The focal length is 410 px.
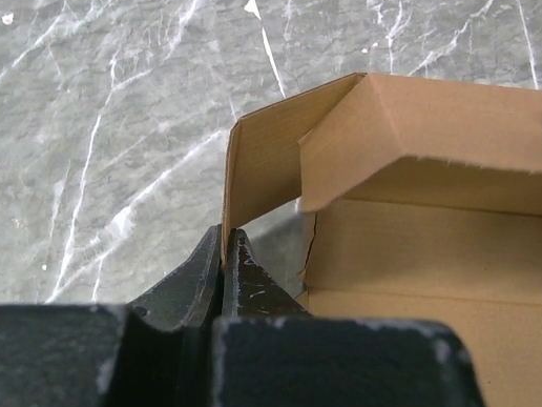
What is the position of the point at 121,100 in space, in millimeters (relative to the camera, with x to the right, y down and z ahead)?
(-97, -67, 259)

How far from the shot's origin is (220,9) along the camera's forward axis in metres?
0.299

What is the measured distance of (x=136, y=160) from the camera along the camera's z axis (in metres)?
0.244

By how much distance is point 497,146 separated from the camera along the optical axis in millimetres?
127

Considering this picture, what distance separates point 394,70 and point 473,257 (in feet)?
0.455

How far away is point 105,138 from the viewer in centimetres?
24.7

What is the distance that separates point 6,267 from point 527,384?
0.277 m

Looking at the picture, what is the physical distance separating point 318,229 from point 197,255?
4.94 inches

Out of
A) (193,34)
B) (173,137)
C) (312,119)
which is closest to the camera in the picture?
(312,119)

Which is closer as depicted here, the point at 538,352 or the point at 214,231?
the point at 214,231

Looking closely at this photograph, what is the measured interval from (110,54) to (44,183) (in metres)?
0.102

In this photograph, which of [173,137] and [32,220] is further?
[173,137]

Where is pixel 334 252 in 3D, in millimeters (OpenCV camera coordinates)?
(34, 27, 228)

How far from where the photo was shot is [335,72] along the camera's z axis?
0.939 ft

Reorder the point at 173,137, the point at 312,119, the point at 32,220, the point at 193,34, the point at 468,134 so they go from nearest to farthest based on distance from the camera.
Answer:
the point at 468,134 < the point at 312,119 < the point at 32,220 < the point at 173,137 < the point at 193,34

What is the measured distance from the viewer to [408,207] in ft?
0.770

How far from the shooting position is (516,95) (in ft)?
0.490

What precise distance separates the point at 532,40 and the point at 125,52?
30.3 centimetres

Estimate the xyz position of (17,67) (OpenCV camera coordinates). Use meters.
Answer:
(-0.170, -0.091, 0.261)

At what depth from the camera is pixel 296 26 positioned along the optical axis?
0.300 meters

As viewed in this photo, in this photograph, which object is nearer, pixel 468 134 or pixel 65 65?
pixel 468 134

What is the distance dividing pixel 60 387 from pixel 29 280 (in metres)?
0.215

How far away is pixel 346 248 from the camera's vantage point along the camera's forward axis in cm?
22.8
